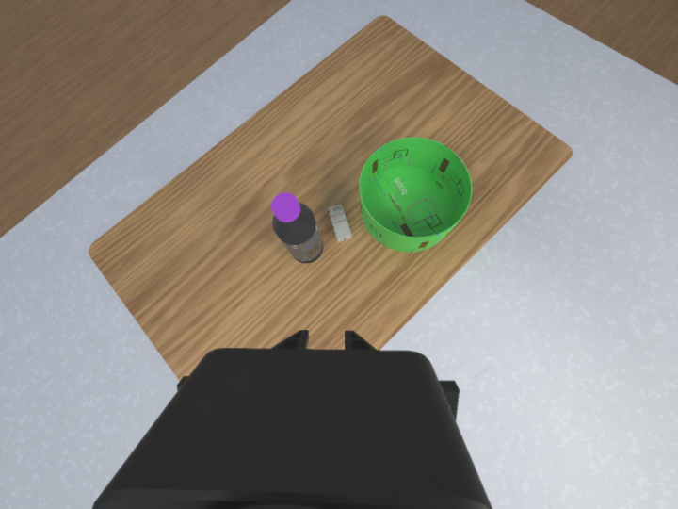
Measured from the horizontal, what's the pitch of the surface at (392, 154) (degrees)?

About 88 deg

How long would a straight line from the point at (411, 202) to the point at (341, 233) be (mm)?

About 122 millimeters

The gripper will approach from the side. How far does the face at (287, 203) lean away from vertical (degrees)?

About 90 deg

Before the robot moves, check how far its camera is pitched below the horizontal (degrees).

About 74 deg

